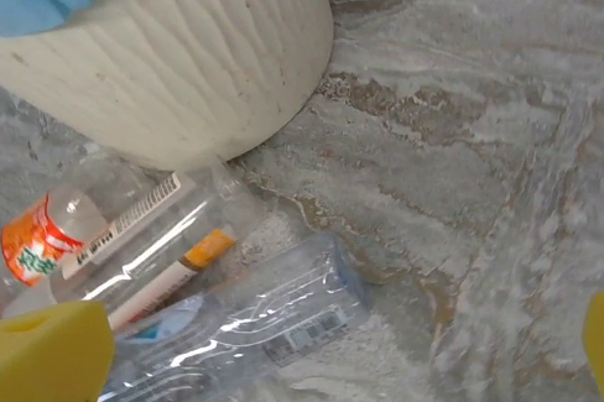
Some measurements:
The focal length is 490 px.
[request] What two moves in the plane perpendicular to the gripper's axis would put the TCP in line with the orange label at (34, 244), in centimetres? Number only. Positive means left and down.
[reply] 19, 12
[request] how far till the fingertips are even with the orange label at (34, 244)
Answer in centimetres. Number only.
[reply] 17
